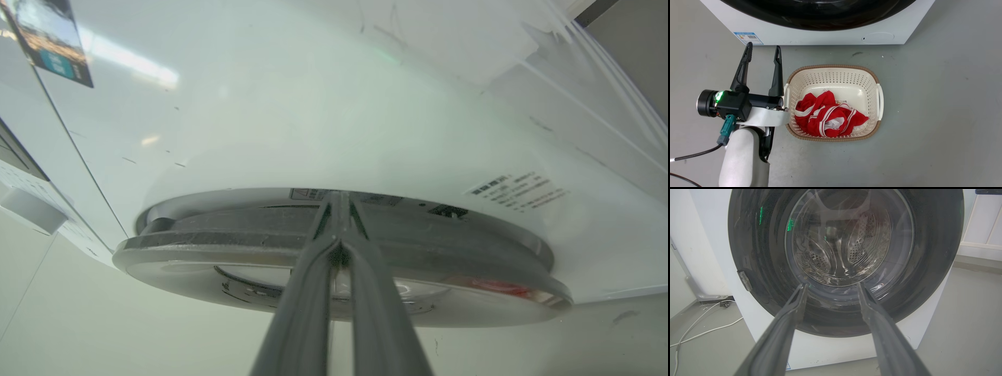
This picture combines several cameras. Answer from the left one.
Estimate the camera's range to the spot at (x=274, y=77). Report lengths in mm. Looks like 102 mm.
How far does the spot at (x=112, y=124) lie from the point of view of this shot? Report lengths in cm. I'd estimate 13.0 cm.
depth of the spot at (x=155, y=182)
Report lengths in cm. About 17.3 cm.
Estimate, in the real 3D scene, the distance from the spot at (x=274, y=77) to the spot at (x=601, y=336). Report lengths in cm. Just about 67.5 cm.
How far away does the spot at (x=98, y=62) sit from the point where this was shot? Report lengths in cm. Estimated at 10.2 cm.
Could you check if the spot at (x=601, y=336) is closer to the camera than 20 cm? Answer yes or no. No
